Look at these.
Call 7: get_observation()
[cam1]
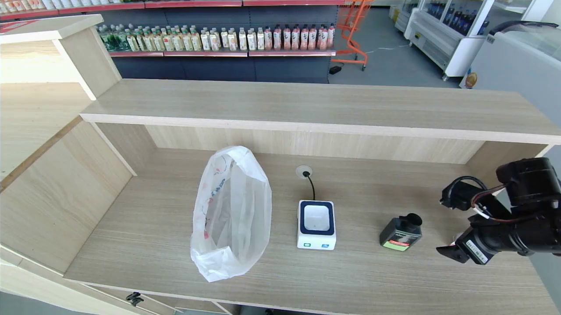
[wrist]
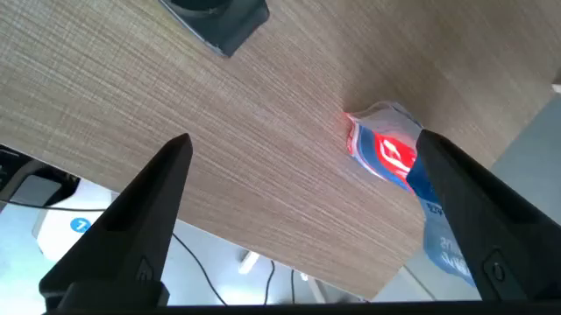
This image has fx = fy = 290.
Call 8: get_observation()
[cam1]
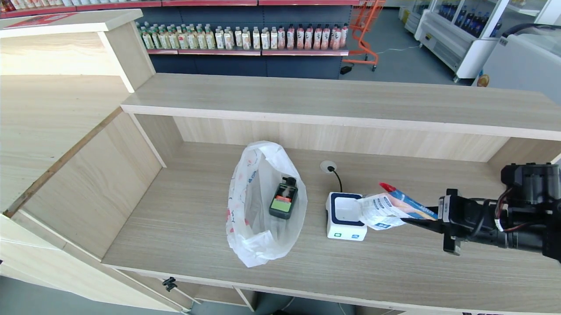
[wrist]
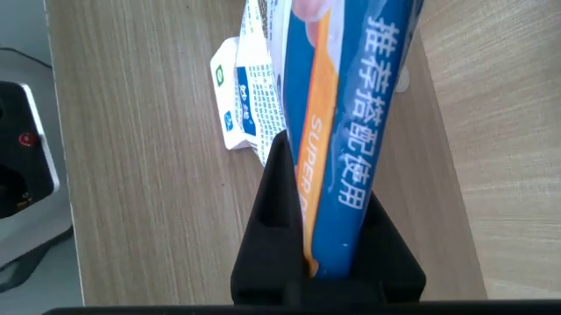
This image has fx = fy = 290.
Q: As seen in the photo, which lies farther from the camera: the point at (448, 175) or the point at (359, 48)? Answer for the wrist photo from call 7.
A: The point at (359, 48).
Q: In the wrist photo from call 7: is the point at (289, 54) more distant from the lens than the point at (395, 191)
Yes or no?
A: No.
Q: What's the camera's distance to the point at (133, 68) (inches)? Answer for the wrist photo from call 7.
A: 8.6 inches.
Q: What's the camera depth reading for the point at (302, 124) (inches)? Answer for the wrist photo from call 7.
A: 10.6 inches.
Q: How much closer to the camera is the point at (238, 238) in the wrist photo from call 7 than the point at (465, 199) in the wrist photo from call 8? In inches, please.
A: 5.1 inches.
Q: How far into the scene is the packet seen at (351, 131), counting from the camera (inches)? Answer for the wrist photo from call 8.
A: 2.1 inches.
